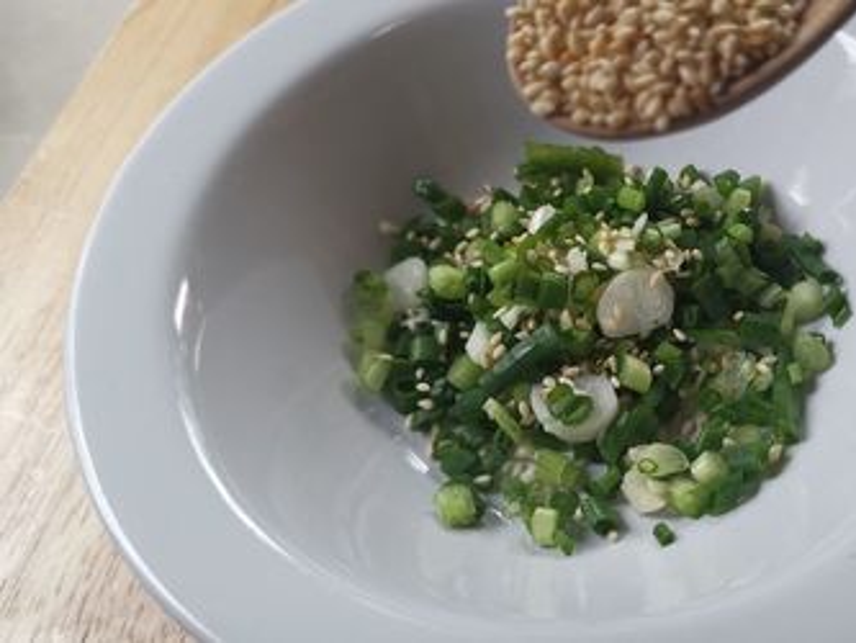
Operator: How wide does the chopped green onion near 582,371 measure?
Robot: 8.5 centimetres
Operator: what is distance of the chopped green onion near 582,371 to the camera
Robot: 34.7 centimetres
